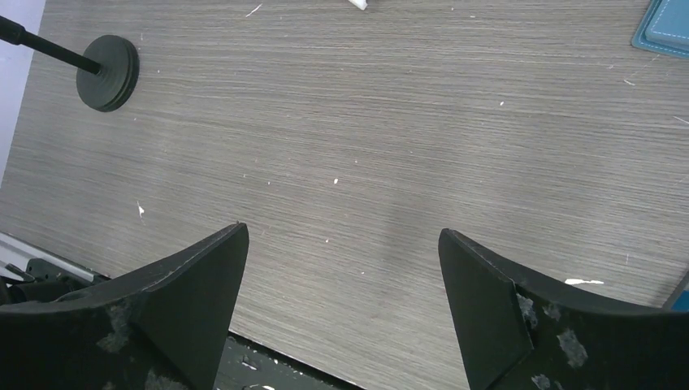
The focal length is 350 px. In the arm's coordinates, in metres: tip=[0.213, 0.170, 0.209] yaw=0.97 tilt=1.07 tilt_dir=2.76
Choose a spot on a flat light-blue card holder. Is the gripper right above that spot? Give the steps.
Flat light-blue card holder: pixel (669, 24)
Spot straight below the gripper: (421, 241)
Error right in the picture ≈ 0.194 m
Error up in the picture ≈ 0.162 m
Picture right, in the arm's axes = (cos(yaw), sin(yaw)) = (cos(0.97), sin(0.97)) = (0.565, 0.825)
Picture up, in the arm's axes = (-sin(yaw), cos(yaw)) = (-0.825, 0.565)
Move = error right * picture right + error up * picture up = 0.194 * (0.565, 0.825) + 0.162 * (-0.825, 0.565) = (-0.024, 0.252) m
Target = tip + move = (0.213, 0.170) + (-0.024, 0.252) = (0.189, 0.422) m
Distance to move = sqrt((-0.024)^2 + 0.252^2) = 0.253 m
Lined up (within 0.02 m)? 0.253 >= 0.02, so no
